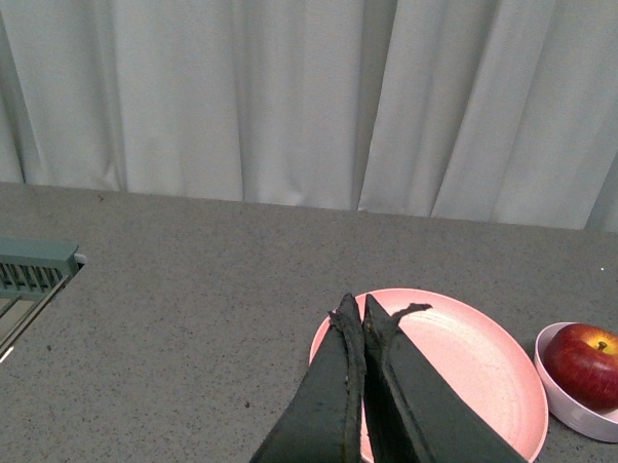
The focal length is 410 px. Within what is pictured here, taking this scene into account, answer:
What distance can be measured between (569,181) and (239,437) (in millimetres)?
620

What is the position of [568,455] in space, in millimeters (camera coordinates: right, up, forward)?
(236, -203, 365)

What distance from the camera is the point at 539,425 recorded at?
36.0 cm

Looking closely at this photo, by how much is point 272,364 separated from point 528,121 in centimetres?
51.5

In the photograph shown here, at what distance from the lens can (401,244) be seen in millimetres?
634

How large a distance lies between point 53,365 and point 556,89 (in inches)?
28.53

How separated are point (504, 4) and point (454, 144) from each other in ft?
0.637

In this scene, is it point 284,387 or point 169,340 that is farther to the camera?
point 169,340

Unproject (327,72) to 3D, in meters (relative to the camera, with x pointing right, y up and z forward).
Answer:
(0.027, 0.228, 0.586)

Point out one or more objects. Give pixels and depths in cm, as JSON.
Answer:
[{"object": "bowl", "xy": [577, 418], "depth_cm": 36.9}, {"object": "plate", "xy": [469, 372], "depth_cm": 42.6}, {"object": "apple", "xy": [592, 365], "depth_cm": 36.8}, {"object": "green slatted rack", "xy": [23, 273], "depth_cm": 58.6}]

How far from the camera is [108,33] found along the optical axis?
0.597 m

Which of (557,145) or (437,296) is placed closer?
(437,296)

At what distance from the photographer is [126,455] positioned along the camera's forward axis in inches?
13.63

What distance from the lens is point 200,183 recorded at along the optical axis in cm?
71.0

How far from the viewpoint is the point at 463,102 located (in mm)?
605

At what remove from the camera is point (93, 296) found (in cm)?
51.0

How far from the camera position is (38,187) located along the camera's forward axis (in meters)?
0.731
